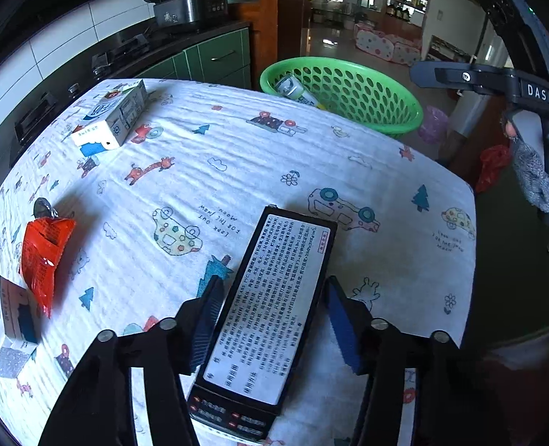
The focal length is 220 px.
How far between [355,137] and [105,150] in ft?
0.896

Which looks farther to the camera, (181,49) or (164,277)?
(181,49)

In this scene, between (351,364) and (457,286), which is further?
(457,286)

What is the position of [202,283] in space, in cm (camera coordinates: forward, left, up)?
(12.6, 4.3, -3.6)

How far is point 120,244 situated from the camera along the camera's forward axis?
0.452 feet

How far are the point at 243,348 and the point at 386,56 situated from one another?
3977 mm

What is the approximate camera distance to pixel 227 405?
7.3 centimetres

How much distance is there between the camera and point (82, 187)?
0.169m

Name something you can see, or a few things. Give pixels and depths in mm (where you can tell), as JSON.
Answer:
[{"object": "basket", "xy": [345, 90], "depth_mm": 406}, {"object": "small carton", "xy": [7, 326]}, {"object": "cartoon-print tablecloth", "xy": [235, 164], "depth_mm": 175}, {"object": "white printed label", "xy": [268, 308], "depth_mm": 101}, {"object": "milk carton", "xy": [110, 114], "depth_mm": 170}, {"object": "red wrapper", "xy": [41, 254]}]

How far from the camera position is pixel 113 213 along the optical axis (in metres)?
0.152

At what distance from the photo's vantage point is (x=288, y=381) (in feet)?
0.264

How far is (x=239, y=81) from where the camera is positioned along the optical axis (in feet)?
3.083

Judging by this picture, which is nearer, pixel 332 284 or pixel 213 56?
pixel 332 284

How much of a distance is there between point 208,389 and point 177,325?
0.037 meters

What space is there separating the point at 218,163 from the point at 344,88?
15.17 inches

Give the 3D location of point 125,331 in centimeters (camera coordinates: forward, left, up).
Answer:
(10.7, 9.4, -6.9)

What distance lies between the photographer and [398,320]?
0.366 ft

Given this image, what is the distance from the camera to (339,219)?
148 millimetres
